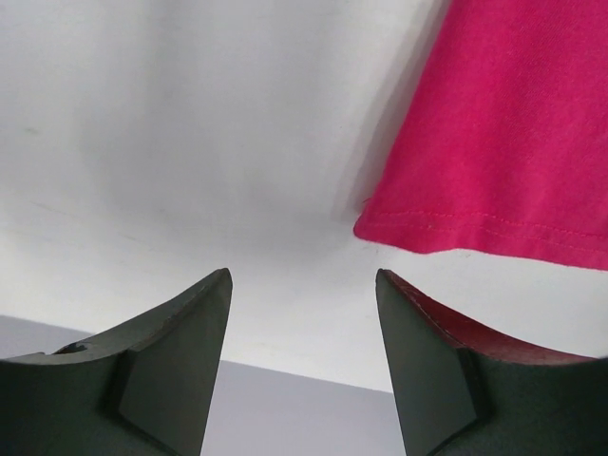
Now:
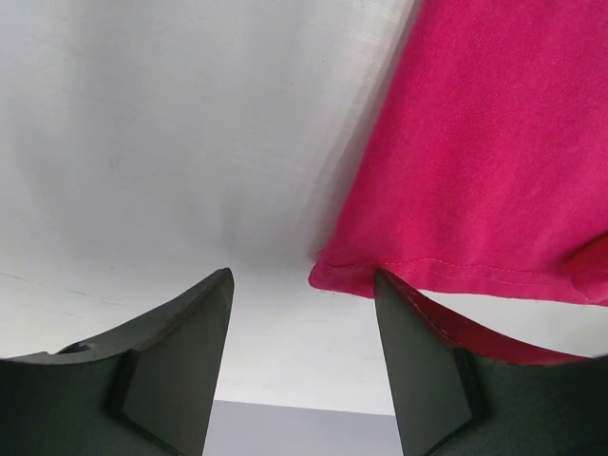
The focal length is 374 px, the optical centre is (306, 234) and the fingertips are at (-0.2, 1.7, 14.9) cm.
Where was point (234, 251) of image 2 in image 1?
[274, 202]
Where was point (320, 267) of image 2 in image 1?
[365, 218]
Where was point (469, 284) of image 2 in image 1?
[524, 246]
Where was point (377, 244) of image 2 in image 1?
[426, 192]
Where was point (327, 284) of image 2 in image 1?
[373, 236]
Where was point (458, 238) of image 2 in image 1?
[515, 190]
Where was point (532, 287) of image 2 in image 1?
[596, 254]
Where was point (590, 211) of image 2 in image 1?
out of view
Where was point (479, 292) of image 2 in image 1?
[534, 256]
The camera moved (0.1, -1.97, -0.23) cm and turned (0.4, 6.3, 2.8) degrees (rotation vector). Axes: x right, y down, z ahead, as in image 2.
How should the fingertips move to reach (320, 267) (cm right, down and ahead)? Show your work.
Same point in image 1: (365, 218)
Lens distortion: small
Corrected for the turn = (365, 218) rotated by (-0.4, -6.3, -2.8) degrees = (323, 219)
Parallax in y = 219 − 267 = -48 px
Pixels from centre = 219 − 234 = -15 px
Depth = (focal length × move down − pixels from centre × move ahead) ÷ parallax = (374 × (-1.97) − (-15) × (-0.23)) ÷ (-48) = (-736.78 − 3.45) ÷ (-48) = -740.23 ÷ (-48) = 15.4 cm
Right of the camera = (x − centre x) × depth ÷ focal length = (320 − 306) × 15.4 ÷ 374 = 0.6 cm
Down from the camera = (y − centre y) × depth ÷ focal length = (267 − 234) × 15.4 ÷ 374 = 1.4 cm
Offset = (right, down, depth) − fingertips = (0.6, 1.4, 15.4) − (-0.2, 1.7, 14.9) = (0.8, -0.3, 0.5) cm
Would closing now pinch that exact spot? maybe
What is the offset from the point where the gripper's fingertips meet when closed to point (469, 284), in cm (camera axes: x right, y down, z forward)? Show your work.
Same point in image 1: (524, 246)
Lens distortion: small
Corrected for the turn = (524, 246) rotated by (-0.4, -6.3, -2.8) degrees = (472, 239)
Parallax in y = 239 − 284 = -45 px
Pixels from centre = 239 − 234 = 5 px
Depth = (focal length × move down − pixels from centre × move ahead) ÷ parallax = (374 × (-1.97) − 5 × (-0.23)) ÷ (-45) = (-736.78 − (-1.15)) ÷ (-45) = -735.63 ÷ (-45) = 16.3 cm
Right of the camera = (x − centre x) × depth ÷ focal length = (469 − 306) × 16.3 ÷ 374 = 7.1 cm
Down from the camera = (y − centre y) × depth ÷ focal length = (284 − 234) × 16.3 ÷ 374 = 2.2 cm
Offset = (right, down, depth) − fingertips = (7.1, 2.2, 16.3) − (-0.2, 1.7, 14.9) = (7.3, 0.5, 1.4) cm
Would closing now pinch that exact spot? no
